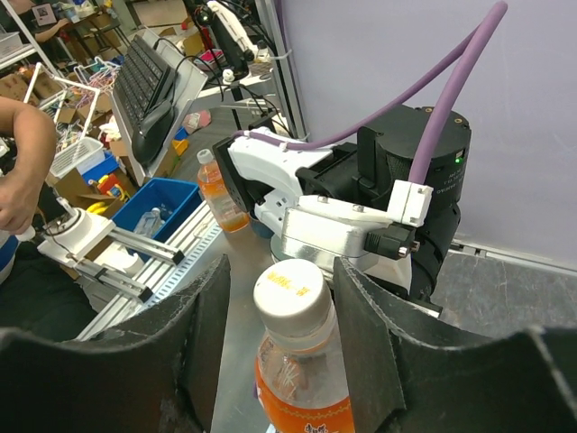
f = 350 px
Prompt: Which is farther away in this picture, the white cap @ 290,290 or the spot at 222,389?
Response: Probably the spot at 222,389.

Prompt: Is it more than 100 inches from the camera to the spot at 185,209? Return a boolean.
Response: False

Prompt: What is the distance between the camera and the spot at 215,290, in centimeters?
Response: It's roughly 11.4 centimeters from the lens.

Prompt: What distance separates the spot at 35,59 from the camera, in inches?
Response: About 116.1 inches from the camera.

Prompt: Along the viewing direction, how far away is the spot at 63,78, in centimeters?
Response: Looks like 310.2 centimeters.

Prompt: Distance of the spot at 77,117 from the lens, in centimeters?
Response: Looks like 295.4 centimeters.

